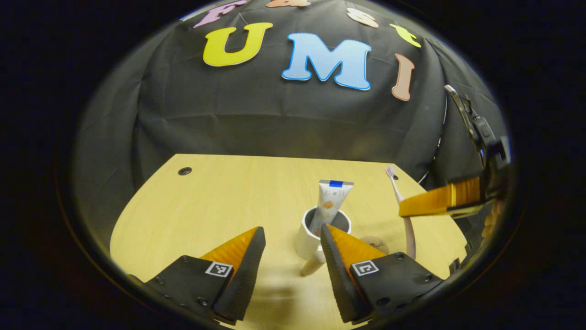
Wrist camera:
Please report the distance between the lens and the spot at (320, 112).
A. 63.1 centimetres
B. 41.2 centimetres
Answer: A
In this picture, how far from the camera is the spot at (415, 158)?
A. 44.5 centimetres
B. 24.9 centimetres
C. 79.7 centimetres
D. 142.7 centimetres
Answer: C
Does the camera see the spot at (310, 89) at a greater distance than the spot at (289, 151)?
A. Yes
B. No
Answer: B
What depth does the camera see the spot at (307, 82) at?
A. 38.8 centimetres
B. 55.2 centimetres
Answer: B
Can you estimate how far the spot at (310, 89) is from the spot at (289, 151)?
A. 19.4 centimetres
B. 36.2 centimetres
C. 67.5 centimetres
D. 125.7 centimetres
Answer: B
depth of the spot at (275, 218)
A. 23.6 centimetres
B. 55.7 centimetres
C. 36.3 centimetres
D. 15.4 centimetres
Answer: C
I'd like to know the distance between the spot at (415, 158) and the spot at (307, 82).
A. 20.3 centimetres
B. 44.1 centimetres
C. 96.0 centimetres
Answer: C
